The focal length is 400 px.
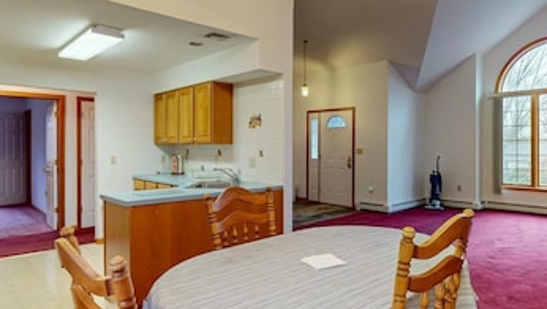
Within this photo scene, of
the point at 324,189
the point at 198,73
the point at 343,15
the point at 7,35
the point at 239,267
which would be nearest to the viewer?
the point at 239,267

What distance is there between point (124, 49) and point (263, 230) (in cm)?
272

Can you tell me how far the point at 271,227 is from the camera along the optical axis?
8.15 ft

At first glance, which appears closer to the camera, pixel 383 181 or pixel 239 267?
pixel 239 267

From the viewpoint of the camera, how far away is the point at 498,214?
22.0 feet

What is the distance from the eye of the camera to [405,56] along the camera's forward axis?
6.59 metres

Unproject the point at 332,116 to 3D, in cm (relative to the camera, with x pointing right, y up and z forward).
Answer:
(125, 79, 806)

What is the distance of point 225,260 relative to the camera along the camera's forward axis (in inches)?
74.0

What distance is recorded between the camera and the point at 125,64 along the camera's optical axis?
5.07 metres

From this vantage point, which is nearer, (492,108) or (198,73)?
(198,73)

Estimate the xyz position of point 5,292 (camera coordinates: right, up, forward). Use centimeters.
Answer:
(-231, -119, 364)

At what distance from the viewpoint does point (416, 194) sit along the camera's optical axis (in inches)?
306

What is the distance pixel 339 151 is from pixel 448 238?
6657 millimetres

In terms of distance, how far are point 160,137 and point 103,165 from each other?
79cm

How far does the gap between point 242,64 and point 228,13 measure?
0.57 metres

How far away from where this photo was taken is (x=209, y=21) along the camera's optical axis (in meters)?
3.29

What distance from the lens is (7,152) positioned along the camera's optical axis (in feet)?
27.6

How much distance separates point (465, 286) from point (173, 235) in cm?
225

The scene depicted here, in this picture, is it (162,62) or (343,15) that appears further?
(343,15)

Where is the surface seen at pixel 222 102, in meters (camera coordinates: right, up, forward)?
(-0.56, 0.60, 4.52)

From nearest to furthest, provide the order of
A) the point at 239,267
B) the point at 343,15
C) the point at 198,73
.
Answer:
the point at 239,267
the point at 198,73
the point at 343,15

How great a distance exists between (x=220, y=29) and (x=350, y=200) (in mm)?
5152

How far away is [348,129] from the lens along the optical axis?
772cm
